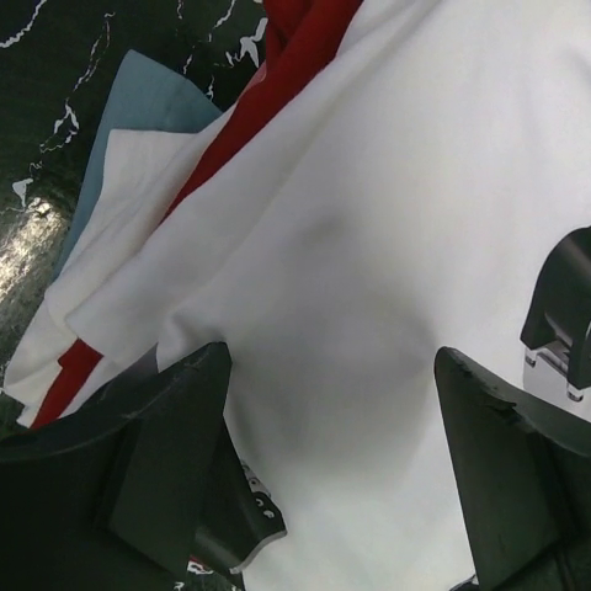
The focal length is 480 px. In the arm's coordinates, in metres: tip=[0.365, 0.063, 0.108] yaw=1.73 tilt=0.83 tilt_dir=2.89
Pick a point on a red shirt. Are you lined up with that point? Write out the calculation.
Red shirt: pixel (299, 51)
Where the gripper would land if lowered straight down: (330, 362)
Gap right in the picture ~ -0.008 m
Gap up in the picture ~ 0.093 m
Picture right, in the arm's axes = (cos(yaw), sin(yaw)) = (cos(1.73), sin(1.73)) = (-0.159, 0.987)
Picture up, in the arm's axes = (-sin(yaw), cos(yaw)) = (-0.987, -0.159)
Move = gap right * picture right + gap up * picture up = -0.008 * (-0.159, 0.987) + 0.093 * (-0.987, -0.159) = (-0.091, -0.023) m
Target = tip + move = (0.365, 0.063) + (-0.091, -0.023) = (0.274, 0.040) m
Distance to move = sqrt((-0.091)**2 + (-0.023)**2) = 0.094 m
Lined up (within 0.02 m)? 0.094 >= 0.02, so no
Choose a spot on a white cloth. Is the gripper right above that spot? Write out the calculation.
White cloth: pixel (409, 222)
Where the gripper would land if lowered straight down: (330, 362)
Gap right in the picture ~ 0.021 m
Gap up in the picture ~ 0.043 m
Picture right, in the arm's axes = (cos(yaw), sin(yaw)) = (cos(1.73), sin(1.73)) = (-0.159, 0.987)
Picture up, in the arm's axes = (-sin(yaw), cos(yaw)) = (-0.987, -0.159)
Move = gap right * picture right + gap up * picture up = 0.021 * (-0.159, 0.987) + 0.043 * (-0.987, -0.159) = (-0.046, 0.014) m
Target = tip + move = (0.365, 0.063) + (-0.046, 0.014) = (0.319, 0.077) m
Distance to move = sqrt((-0.046)**2 + 0.014**2) = 0.048 m
Lined up (within 0.02 m)? 0.048 >= 0.02, so no
